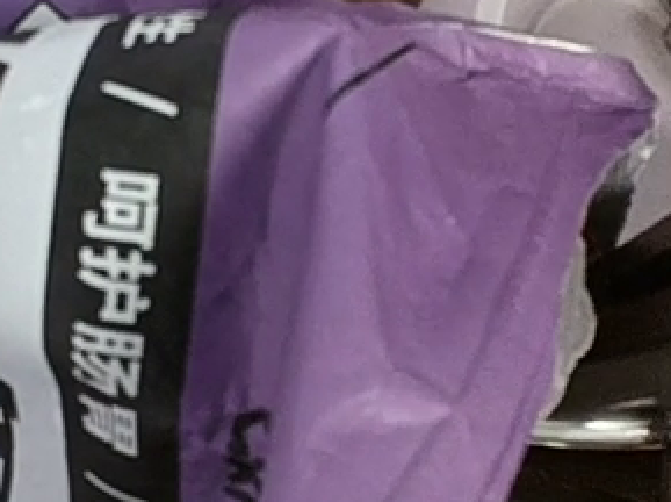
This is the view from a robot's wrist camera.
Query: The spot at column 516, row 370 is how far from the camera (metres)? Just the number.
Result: 0.080
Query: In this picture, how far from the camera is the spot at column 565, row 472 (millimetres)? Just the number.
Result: 155
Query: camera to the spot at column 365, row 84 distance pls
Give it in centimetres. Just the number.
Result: 8.8
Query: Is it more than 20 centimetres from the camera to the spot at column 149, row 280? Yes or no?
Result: no
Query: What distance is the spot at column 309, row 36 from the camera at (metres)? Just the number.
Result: 0.091
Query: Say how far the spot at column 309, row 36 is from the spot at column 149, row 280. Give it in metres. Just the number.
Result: 0.035
